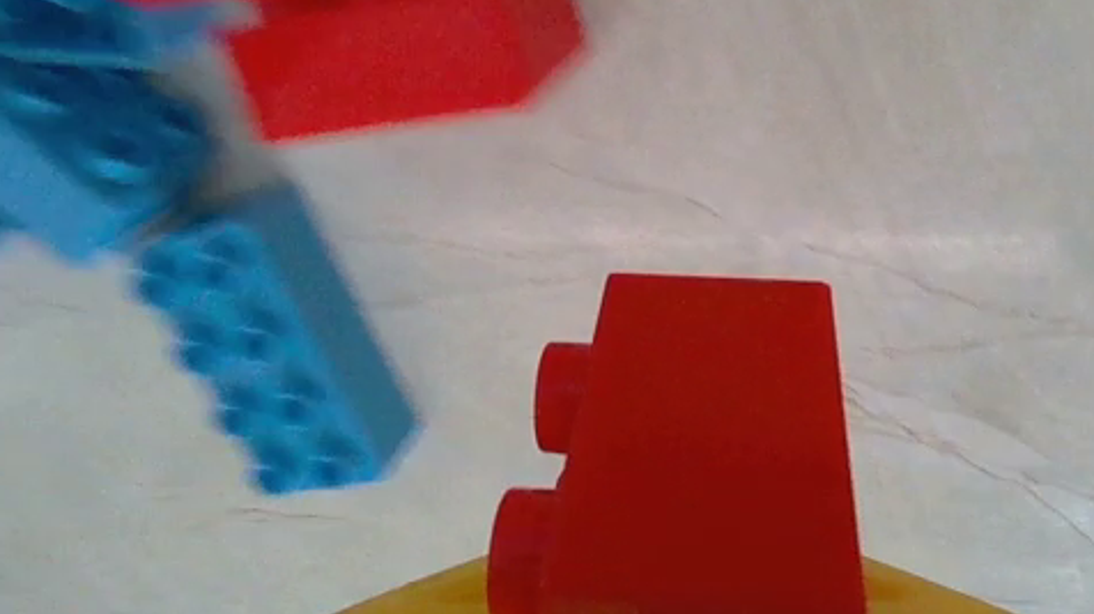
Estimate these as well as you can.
Along the camera's depth axis, is the blue brick at <249, 286> closer or farther than the red lego at <683, 589>? Answer: farther
Hey, can you tell me if the blue brick at <249, 286> is wider than 0.05 m? (Y/N) Answer: N
If the robot picked up the blue brick at <249, 286>, would it need to carry it left or right to reach the red lego at <683, 589>? Answer: right
